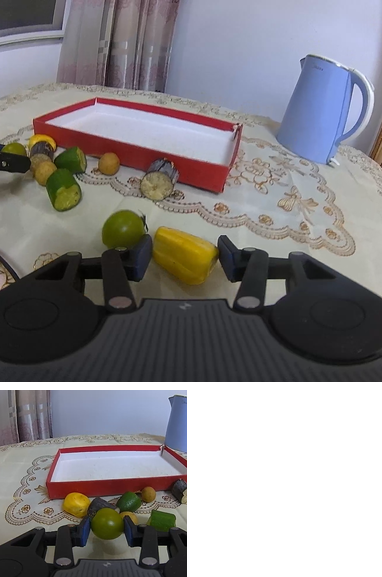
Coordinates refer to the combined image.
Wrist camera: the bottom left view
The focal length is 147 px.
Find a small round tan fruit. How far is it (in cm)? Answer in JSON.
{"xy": [148, 494], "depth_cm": 23.9}
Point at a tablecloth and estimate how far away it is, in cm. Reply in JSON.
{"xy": [0, 478], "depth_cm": 29.9}
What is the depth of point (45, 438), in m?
1.042
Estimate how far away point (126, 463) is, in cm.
37.7
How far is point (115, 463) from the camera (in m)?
0.372
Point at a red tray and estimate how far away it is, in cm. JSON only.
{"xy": [122, 488], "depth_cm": 24.8}
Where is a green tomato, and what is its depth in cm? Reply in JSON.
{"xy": [107, 523], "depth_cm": 13.1}
